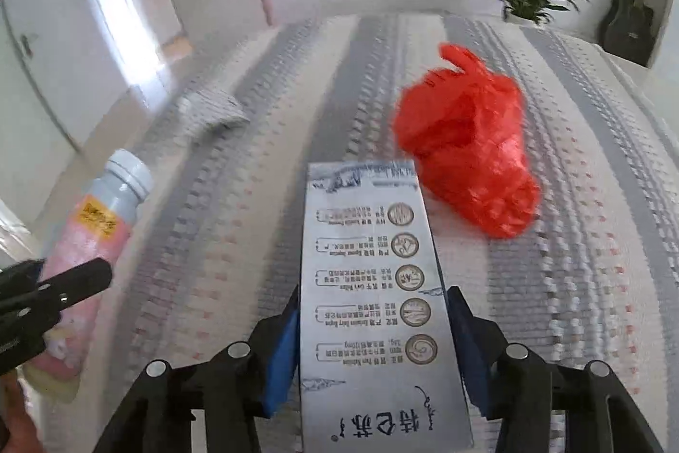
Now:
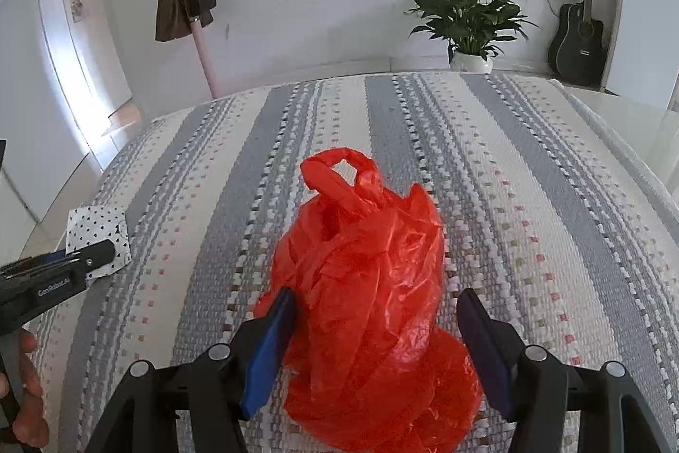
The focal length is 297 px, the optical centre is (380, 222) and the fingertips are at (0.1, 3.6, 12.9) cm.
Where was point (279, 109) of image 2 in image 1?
[372, 29]
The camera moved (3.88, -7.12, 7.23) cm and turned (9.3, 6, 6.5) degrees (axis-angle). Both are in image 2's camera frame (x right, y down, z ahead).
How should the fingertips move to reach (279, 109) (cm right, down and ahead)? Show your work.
Same point in image 1: (372, 29)
Lens distortion: too large to triangulate
Depth by eye ≈ 30.4 cm
Right of the camera ≈ -11.3 cm
Down from the camera ≈ -12.7 cm
From the fingertips = (right, down, depth) - fingertips = (-11.3, -12.7, 30.4) - (0.1, 3.6, 12.9) = (-11.4, -16.3, 17.5) cm
Between the fingers? no
